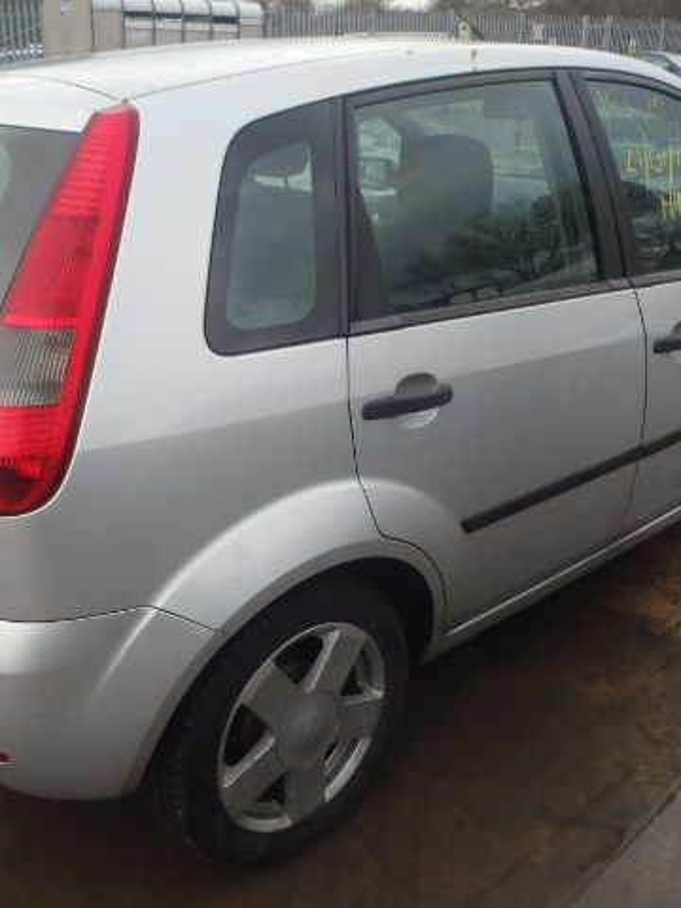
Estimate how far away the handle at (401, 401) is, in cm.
173.0
